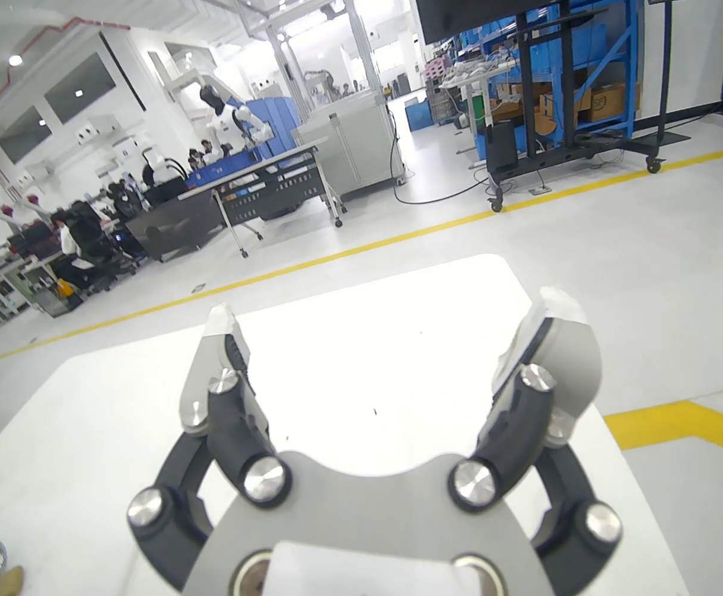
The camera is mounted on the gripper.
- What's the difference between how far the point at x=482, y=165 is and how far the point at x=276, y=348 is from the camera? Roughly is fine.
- 2169 mm.
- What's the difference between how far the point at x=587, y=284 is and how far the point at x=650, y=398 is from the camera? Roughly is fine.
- 374 mm.
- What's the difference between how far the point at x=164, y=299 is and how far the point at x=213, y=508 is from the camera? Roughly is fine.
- 2480 mm.
